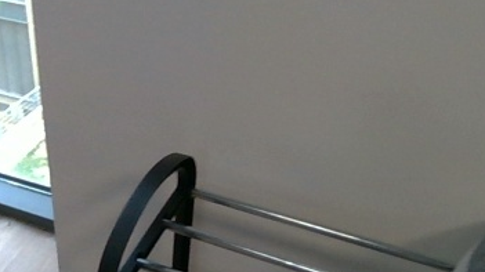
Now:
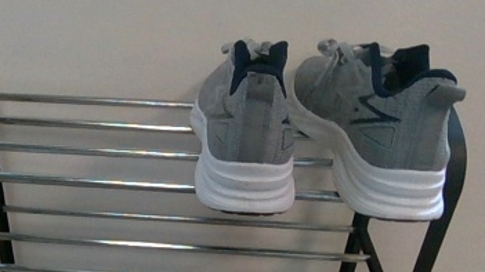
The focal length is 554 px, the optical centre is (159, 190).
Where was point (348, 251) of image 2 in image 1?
out of view
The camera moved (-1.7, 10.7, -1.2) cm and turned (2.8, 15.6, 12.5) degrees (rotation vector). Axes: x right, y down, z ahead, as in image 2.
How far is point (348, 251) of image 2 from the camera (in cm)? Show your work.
Match in image 1: out of view, so can't triangulate
Depth ≈ 69.6 cm
